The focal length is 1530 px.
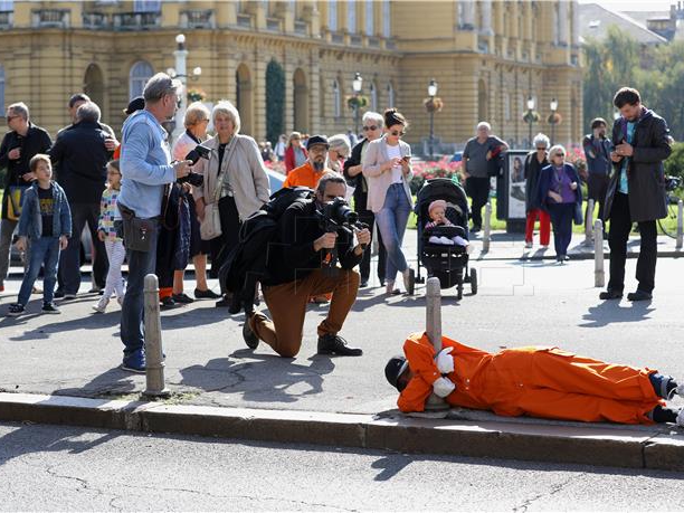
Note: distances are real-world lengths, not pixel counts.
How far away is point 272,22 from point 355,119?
638cm

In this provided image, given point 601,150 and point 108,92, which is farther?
point 108,92

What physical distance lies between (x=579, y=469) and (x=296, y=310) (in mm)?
3735

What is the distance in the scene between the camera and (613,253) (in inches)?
601

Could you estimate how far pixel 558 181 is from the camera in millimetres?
20699

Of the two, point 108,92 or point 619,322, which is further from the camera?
point 108,92

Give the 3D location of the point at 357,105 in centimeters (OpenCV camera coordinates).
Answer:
(71, -707, 7144)

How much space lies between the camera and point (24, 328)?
1354 centimetres

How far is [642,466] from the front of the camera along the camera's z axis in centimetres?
803

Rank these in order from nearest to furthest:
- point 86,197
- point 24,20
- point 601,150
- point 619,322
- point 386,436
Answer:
point 386,436, point 619,322, point 86,197, point 601,150, point 24,20

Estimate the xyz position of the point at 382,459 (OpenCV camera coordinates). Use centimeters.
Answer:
(22, 112, 837)

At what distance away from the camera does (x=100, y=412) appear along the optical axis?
9.40 meters

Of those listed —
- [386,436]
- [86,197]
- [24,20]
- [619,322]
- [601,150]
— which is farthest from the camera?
[24,20]

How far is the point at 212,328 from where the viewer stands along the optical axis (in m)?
13.4

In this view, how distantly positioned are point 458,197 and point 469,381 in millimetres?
7299

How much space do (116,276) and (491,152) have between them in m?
14.0

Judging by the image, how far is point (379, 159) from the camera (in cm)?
1598

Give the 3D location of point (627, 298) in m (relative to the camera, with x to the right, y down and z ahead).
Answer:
(2.84, 0.42, 15.18)

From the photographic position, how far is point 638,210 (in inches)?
584

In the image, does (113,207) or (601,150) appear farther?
(601,150)

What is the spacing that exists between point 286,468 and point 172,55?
59955 mm

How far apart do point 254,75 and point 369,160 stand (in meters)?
54.6

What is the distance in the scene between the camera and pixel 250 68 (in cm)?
6982
